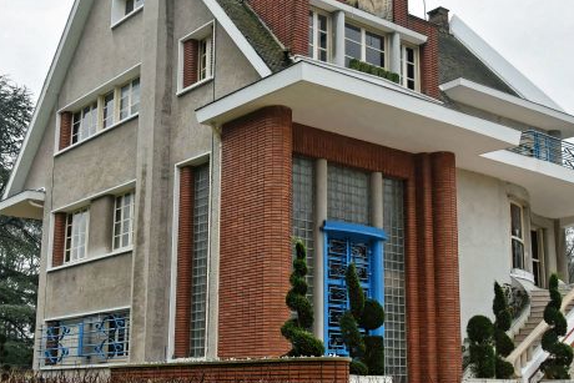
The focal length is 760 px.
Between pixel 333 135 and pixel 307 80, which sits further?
pixel 333 135

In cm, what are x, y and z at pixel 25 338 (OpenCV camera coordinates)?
(-1064, 600, 3090)

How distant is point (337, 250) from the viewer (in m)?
16.5

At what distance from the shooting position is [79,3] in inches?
866

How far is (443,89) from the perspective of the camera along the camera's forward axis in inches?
857

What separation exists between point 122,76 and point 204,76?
10.2 feet

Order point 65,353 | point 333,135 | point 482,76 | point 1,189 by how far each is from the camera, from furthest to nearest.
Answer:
point 1,189
point 482,76
point 65,353
point 333,135

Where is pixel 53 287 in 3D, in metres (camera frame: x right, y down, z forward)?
(-6.43, 2.65, 20.91)

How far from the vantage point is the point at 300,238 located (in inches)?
623

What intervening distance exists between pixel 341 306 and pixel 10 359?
1947 centimetres

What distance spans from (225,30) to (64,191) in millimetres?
7640

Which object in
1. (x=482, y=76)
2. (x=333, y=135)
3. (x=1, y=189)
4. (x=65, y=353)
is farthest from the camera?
(x=1, y=189)

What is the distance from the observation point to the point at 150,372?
1407cm

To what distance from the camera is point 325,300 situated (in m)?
16.0

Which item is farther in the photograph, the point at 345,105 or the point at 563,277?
the point at 563,277

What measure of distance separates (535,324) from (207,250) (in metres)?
9.57

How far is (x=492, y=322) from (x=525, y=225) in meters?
5.25

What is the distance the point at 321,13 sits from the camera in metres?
17.4

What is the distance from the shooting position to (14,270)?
31.3 meters

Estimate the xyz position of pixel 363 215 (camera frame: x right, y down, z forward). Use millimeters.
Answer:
(1748, 542, 17159)

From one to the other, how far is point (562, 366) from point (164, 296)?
9.07 meters

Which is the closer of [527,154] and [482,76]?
[527,154]

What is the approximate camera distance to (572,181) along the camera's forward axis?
21.6 metres
